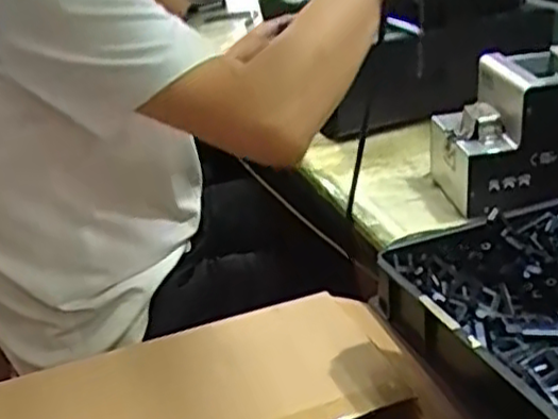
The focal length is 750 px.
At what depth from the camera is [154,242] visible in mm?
1015

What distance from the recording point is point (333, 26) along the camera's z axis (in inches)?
28.33

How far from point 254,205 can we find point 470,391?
0.55 meters

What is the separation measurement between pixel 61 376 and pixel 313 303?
0.26 metres

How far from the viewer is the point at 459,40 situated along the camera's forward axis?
3.452ft

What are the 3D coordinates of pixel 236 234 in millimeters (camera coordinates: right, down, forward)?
(-62, 37, 1094)

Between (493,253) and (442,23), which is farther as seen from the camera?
(442,23)

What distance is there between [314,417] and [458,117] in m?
0.39

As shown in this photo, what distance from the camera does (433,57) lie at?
1018 mm

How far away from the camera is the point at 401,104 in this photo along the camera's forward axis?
39.62 inches

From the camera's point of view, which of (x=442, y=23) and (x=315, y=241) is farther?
(x=315, y=241)

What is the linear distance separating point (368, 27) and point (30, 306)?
0.54m

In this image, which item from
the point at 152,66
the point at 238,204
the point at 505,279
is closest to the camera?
the point at 505,279

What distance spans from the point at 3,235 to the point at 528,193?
593mm

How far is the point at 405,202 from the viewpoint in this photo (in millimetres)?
860

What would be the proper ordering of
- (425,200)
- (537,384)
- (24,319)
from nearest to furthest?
1. (537,384)
2. (425,200)
3. (24,319)

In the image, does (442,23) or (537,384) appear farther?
(442,23)

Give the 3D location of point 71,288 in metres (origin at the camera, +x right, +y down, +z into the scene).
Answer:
(-0.260, 0.099, 0.939)

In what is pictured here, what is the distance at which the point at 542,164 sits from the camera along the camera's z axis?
0.77 m

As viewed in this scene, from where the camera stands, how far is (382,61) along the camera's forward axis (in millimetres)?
911

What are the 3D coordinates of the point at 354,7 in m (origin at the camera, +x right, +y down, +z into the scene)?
(0.073, -0.194, 0.720)

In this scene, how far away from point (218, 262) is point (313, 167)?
206 mm

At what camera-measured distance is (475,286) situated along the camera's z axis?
2.080 feet
